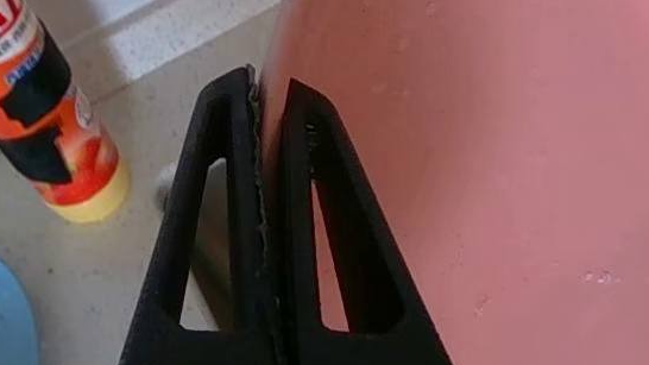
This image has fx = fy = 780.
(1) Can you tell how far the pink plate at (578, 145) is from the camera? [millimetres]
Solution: About 212 mm
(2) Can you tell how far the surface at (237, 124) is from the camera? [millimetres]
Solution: About 118 mm
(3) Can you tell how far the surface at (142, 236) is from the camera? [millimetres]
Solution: About 456 mm
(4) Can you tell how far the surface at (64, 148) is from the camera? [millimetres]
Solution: About 433 mm
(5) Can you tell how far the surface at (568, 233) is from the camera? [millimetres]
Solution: About 212 mm
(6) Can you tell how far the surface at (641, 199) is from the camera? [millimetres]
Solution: About 224 mm
